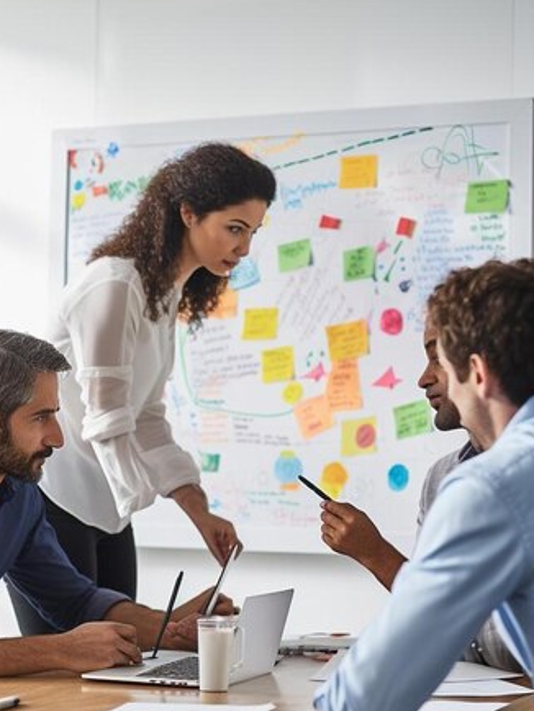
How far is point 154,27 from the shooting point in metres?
3.83

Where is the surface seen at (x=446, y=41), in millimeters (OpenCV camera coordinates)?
(439, -767, 3509)

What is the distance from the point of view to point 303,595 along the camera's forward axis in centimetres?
354

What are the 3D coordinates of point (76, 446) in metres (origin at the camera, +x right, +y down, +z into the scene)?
(-0.41, 0.19, 3.00)

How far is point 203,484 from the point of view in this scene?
3.62 m

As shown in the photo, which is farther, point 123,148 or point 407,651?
point 123,148

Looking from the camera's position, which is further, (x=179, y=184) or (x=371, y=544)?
(x=179, y=184)

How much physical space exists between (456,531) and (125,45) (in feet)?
8.76

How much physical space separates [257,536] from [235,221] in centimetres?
88

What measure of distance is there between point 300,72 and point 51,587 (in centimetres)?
168

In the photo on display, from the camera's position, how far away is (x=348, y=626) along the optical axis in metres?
3.49

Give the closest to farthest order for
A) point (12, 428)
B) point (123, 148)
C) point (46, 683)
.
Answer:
point (46, 683), point (12, 428), point (123, 148)

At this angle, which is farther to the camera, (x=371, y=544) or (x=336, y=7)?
(x=336, y=7)

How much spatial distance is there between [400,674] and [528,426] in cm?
32

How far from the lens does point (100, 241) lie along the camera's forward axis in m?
3.77

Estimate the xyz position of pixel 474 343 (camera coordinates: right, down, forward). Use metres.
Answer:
(0.24, -0.01, 1.66)

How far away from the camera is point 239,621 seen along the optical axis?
2.05m

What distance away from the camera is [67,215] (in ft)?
12.5

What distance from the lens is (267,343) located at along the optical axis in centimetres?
359

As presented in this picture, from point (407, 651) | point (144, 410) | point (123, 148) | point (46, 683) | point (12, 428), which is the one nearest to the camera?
point (407, 651)

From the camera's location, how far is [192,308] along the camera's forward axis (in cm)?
320

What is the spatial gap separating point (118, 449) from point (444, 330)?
1.23 metres

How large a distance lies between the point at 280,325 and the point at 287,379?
138mm
